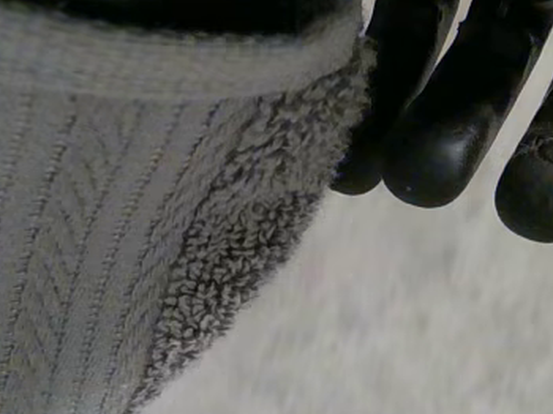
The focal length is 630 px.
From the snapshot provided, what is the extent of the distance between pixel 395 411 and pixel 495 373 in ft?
0.325

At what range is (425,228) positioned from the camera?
575mm

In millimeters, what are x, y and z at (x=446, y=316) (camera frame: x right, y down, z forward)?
(159, 102, 563)

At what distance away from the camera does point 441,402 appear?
55.7 cm

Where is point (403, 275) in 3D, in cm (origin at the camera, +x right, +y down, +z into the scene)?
(12.0, 6.5, 57.6)

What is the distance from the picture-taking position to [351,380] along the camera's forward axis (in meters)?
0.577

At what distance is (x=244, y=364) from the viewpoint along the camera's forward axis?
0.601 meters

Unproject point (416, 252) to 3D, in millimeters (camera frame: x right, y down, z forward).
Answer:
(132, 42, 575)

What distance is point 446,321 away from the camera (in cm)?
56.3

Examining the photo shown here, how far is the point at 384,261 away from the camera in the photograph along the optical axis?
581 millimetres

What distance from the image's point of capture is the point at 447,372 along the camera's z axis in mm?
558

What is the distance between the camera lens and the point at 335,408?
0.578 m

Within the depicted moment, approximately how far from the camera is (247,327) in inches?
23.75

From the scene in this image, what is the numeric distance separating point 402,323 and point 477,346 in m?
0.073
